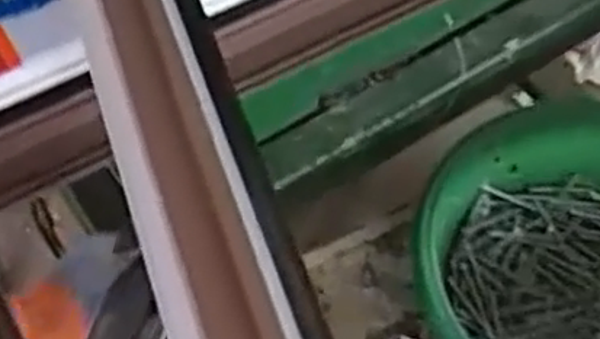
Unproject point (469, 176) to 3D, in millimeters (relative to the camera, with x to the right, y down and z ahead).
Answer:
(117, 5, 647)

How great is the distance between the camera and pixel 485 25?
0.621 m

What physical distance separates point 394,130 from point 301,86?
6.5 centimetres

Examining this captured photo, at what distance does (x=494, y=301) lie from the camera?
62.1 centimetres

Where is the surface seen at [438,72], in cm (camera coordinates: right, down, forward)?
(8.8, -6.3, 59.6)

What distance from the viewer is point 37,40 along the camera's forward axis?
366mm

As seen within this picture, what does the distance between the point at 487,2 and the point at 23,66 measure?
36.0 cm

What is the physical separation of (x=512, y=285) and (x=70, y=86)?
35.9 cm

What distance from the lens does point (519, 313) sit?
0.619 meters

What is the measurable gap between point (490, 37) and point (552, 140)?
8.5 centimetres

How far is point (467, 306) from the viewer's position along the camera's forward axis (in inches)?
24.43

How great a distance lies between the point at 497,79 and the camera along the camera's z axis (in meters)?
0.626

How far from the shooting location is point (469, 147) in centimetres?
63.8

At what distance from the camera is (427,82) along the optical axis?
1.939 ft

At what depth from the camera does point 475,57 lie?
615mm

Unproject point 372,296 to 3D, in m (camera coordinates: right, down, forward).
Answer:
(0.050, 0.087, 0.647)
